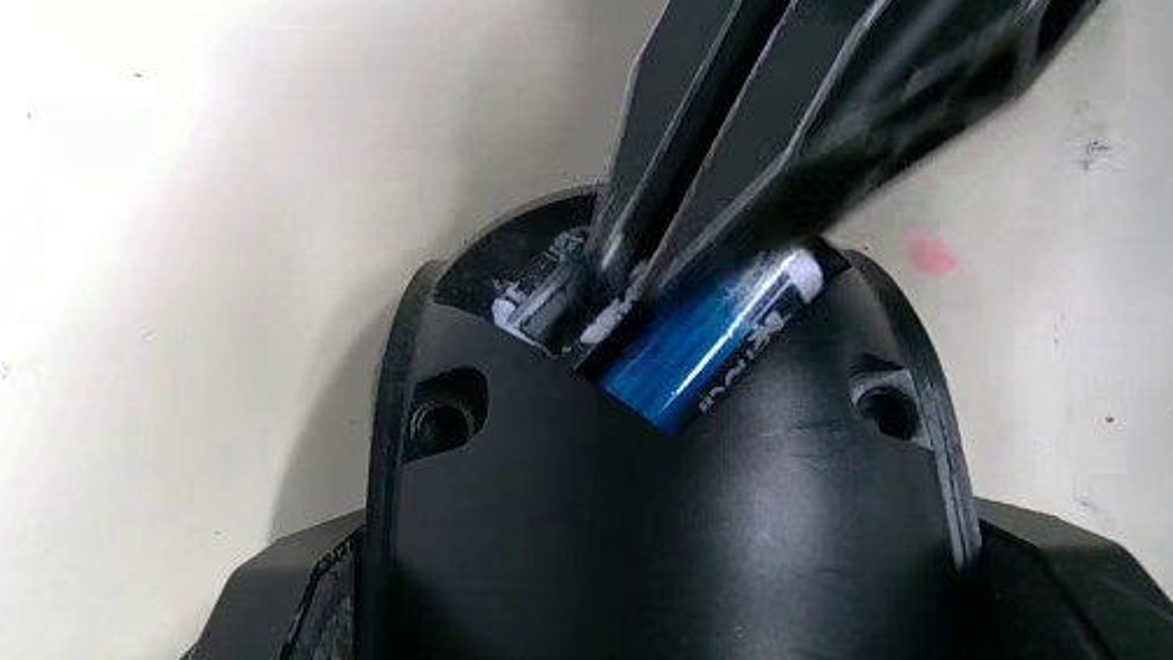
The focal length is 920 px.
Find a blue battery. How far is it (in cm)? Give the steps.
Location: (698, 343)
Endpoints: (637, 409), (788, 247)
Size in the image = sqrt((788 - 637)^2 + (409 - 247)^2) = 221 px
Real size ≈ 2.1 cm
Depth = focal length * real size / size in the image = 920 * 2.1 / 221 = 8.7 cm
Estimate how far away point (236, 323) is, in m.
0.11
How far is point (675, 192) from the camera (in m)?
0.09
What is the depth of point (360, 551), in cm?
8.6
